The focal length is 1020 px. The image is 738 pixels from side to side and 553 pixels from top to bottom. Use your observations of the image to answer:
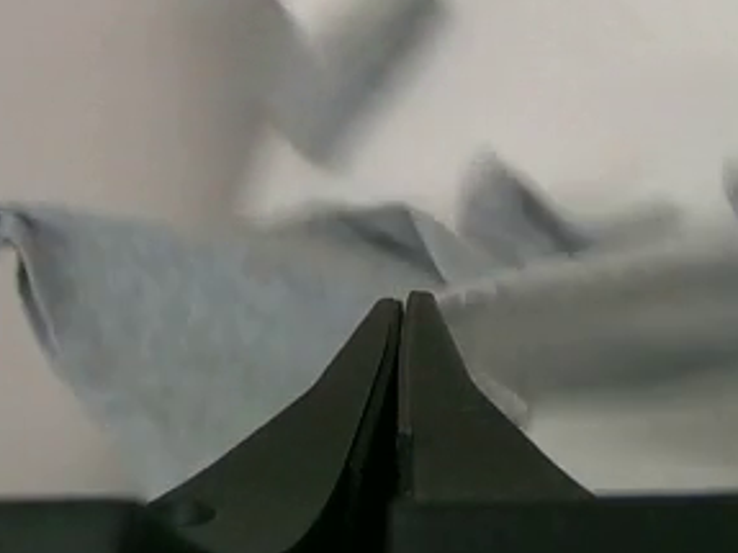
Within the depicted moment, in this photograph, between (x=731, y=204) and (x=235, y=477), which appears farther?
(x=731, y=204)

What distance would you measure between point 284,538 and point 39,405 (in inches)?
35.22

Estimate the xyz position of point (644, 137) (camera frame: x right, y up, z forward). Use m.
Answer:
(0.177, 0.089, 0.636)

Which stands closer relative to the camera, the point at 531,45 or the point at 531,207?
the point at 531,207

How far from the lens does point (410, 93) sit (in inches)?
33.38

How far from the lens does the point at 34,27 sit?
93.0cm

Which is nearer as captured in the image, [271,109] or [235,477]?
[235,477]

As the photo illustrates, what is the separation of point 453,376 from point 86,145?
89.7 cm

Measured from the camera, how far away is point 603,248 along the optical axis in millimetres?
620

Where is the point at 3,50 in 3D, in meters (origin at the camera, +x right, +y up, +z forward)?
(-0.325, 0.203, 0.909)

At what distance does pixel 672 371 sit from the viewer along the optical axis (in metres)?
0.558

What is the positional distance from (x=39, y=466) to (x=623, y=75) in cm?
59.8

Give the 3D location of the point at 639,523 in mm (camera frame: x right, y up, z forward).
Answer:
(9, -8, 34)

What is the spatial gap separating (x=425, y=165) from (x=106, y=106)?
1.150 feet

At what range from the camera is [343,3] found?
861 mm

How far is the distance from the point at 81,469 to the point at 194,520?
2.978 ft

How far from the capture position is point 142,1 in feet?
3.292

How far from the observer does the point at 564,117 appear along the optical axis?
69.9 centimetres

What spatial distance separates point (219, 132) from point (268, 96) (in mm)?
119

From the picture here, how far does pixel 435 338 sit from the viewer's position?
5.05 inches

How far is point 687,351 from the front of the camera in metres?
0.549

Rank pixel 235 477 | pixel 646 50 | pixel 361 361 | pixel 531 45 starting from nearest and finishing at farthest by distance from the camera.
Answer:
1. pixel 235 477
2. pixel 361 361
3. pixel 646 50
4. pixel 531 45

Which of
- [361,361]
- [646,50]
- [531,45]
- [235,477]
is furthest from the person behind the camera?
[531,45]
